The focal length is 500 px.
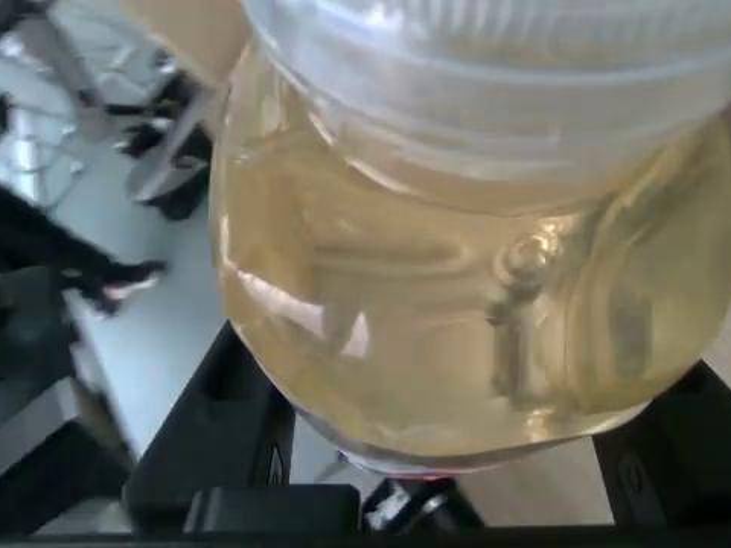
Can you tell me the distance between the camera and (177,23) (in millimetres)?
718

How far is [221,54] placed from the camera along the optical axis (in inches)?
30.20

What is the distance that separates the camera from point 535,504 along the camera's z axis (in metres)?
0.298

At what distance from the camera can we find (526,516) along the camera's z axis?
0.981ft

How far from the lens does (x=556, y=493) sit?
0.965 feet

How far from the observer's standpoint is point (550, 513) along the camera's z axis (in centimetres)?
29.2

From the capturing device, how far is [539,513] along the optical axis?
29.5cm

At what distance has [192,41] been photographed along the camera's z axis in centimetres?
74.2
